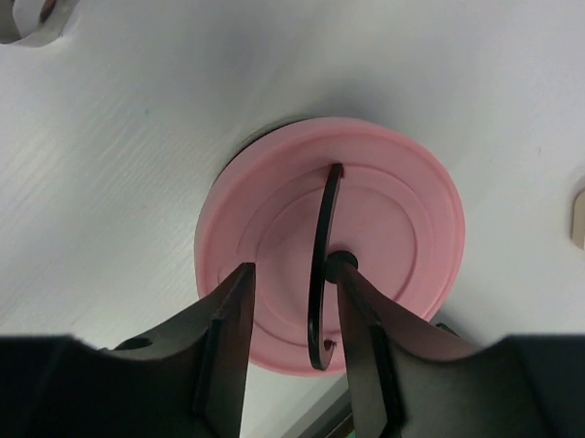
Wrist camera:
(1) What's the camera depth reading for point (508, 407)?
Solution: 3.4 cm
(2) In three-dimensional space, how far apart are point (106, 45) and point (560, 154)?
Solution: 28.0 cm
(3) What margin of depth does point (335, 390) have over point (560, 154)?
Solution: 3.8 cm
